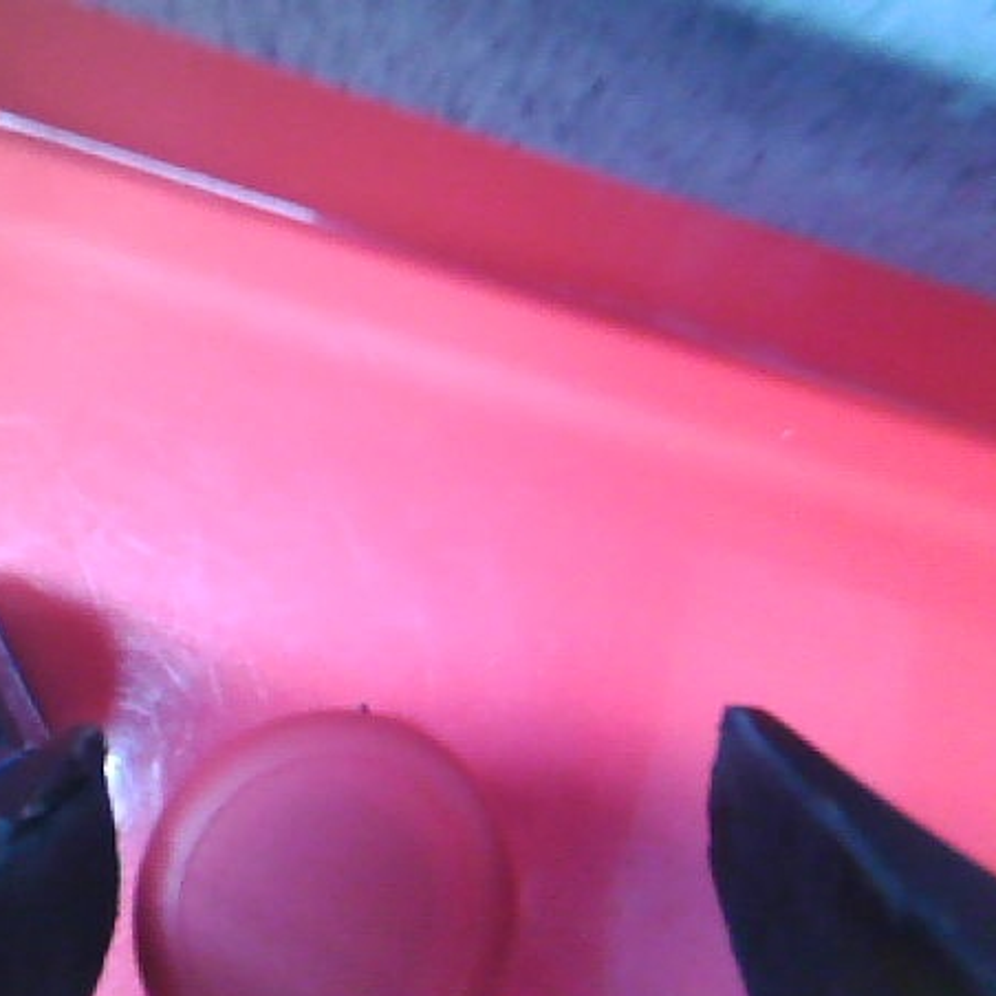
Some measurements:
What distance is the bright red tray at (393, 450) from the robot's fingertips?
Answer: 9.1cm.
